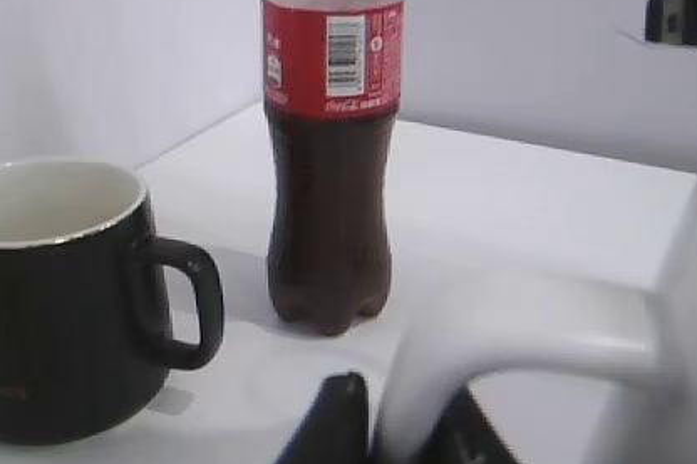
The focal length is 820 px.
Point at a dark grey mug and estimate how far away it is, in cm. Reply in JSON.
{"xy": [47, 295], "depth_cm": 30.0}
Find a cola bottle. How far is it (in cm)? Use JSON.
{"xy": [332, 161], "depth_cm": 36.3}
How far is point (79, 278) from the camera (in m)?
0.304
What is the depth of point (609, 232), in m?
0.508
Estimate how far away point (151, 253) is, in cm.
32.2
